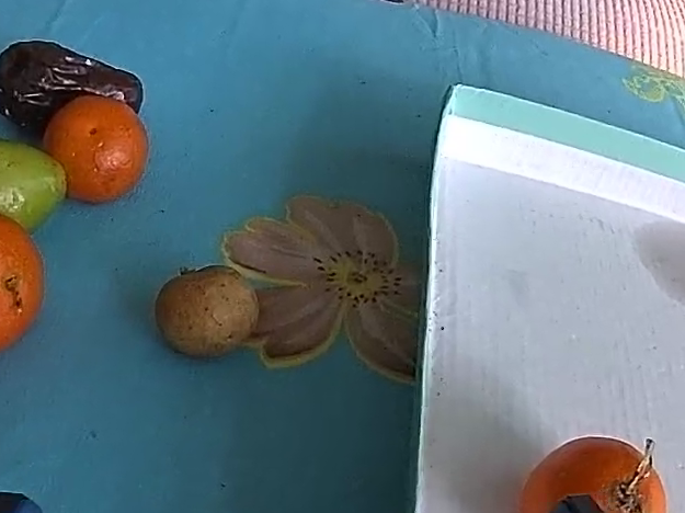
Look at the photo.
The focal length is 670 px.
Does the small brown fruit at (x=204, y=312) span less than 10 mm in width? no
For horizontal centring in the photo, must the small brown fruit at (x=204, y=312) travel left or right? right
